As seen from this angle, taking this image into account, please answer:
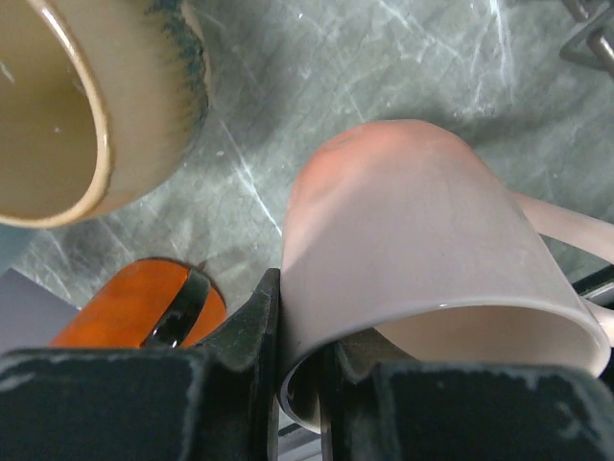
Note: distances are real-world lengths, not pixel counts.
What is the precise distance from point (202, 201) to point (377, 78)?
115 mm

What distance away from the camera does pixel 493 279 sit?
0.251ft

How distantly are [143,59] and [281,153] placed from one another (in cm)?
9.4

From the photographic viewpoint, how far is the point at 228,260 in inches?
9.36

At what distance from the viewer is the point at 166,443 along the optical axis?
0.099ft

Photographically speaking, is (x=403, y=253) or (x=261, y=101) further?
(x=261, y=101)

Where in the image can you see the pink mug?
(413,241)

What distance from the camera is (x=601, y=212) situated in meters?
0.187

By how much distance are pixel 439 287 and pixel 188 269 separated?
0.193m

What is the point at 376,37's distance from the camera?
0.159 meters

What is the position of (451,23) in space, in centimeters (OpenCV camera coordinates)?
(5.9, -8.5, 15.2)

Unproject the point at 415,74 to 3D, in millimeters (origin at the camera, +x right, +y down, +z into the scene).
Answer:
(48, -70, 164)

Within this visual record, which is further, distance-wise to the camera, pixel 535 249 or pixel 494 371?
pixel 535 249

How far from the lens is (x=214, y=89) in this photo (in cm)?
18.0

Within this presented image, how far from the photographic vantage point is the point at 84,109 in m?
0.172

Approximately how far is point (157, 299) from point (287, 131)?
0.382 ft

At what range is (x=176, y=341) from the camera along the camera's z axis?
174mm

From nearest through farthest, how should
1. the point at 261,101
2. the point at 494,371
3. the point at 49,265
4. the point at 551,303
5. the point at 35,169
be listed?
the point at 494,371, the point at 551,303, the point at 35,169, the point at 261,101, the point at 49,265
